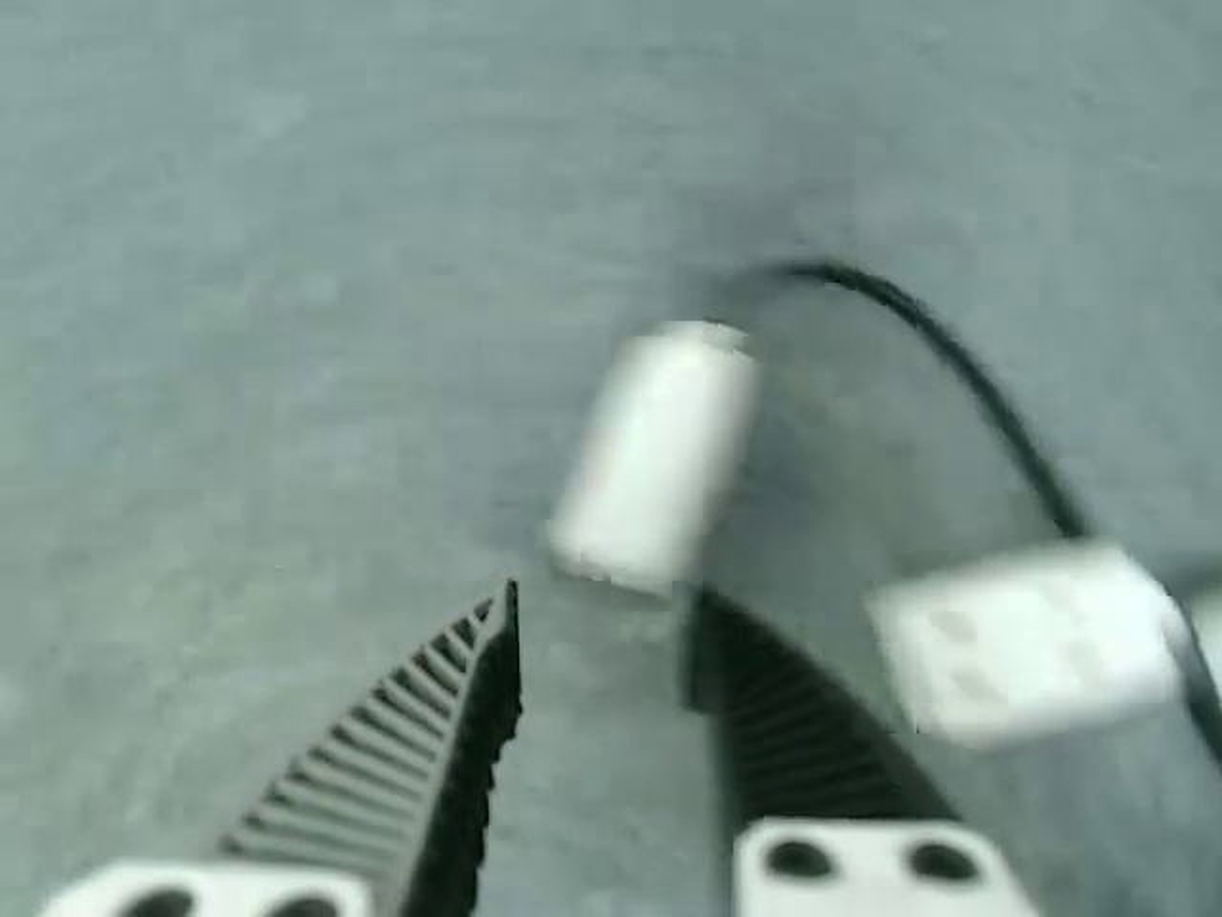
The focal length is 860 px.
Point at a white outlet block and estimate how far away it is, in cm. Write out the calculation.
Position in the image: (1012, 648)
Opposite edges: (894, 679), (1175, 605)
Span in the image = sqrt((1175 - 894)^2 + (679 - 605)^2) = 291 px
True span ≈ 6.1 cm
Distance = focal length * true span / span in the image = 860 * 6.1 / 291 = 18.0 cm
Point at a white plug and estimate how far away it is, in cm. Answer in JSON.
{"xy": [673, 411], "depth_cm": 17.4}
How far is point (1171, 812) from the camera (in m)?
0.178
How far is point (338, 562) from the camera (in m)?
0.186
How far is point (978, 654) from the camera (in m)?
0.167
